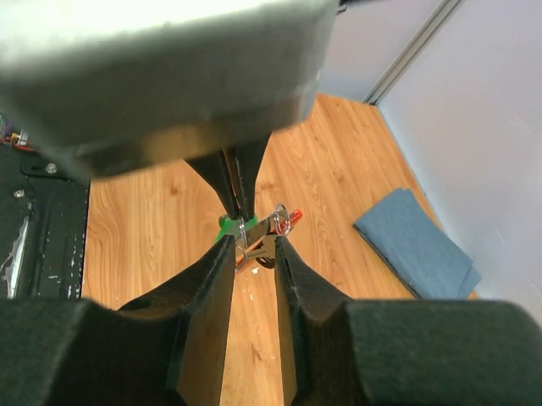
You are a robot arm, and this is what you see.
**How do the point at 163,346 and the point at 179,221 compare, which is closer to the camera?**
the point at 163,346

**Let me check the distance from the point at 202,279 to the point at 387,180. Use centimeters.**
73.1 cm

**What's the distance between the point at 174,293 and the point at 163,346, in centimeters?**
3.1 cm

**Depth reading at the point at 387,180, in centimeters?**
76.0 cm

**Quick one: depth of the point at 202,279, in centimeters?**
9.4 cm

